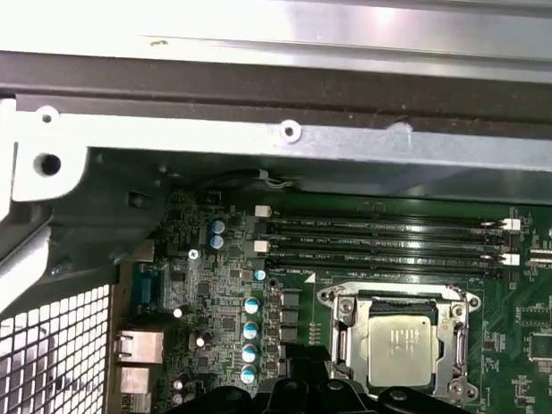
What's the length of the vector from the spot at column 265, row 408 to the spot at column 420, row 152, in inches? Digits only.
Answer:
3.2
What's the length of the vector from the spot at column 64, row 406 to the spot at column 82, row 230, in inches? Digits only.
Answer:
3.6
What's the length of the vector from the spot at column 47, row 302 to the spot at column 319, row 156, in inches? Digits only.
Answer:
4.7
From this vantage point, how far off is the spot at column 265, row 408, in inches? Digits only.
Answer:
3.9
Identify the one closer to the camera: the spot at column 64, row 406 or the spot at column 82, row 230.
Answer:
spot at column 82, row 230
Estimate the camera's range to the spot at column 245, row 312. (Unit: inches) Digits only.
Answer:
8.5
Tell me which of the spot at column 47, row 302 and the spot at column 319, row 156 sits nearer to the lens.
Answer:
spot at column 319, row 156
